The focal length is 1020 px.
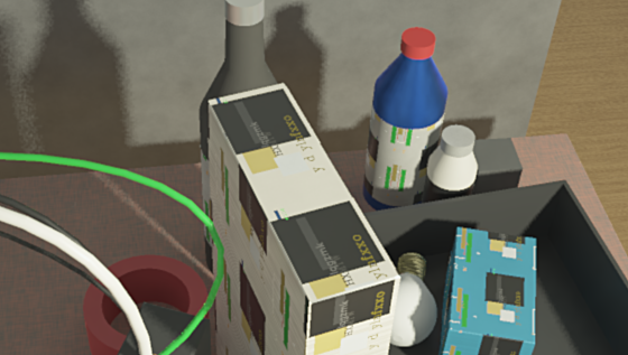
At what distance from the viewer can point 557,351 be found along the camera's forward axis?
0.915 meters

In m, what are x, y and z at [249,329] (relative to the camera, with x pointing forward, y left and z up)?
(0.741, 0.047, -0.111)

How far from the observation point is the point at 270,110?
2.248 ft

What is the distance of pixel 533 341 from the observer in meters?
0.826

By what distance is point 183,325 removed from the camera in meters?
0.734

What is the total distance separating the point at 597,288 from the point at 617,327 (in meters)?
0.042

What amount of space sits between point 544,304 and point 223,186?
386 millimetres

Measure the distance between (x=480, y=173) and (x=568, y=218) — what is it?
0.098 metres

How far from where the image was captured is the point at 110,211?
1013mm

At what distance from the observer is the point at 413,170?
981 millimetres

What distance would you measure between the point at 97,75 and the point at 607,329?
585 millimetres

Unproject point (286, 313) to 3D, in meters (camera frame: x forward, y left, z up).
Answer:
(0.626, 0.017, -0.083)

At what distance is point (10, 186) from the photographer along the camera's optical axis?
1031mm

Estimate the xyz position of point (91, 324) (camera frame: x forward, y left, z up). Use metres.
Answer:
(0.855, 0.188, -0.124)

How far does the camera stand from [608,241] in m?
1.016

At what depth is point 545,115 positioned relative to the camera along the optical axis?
8.223 feet
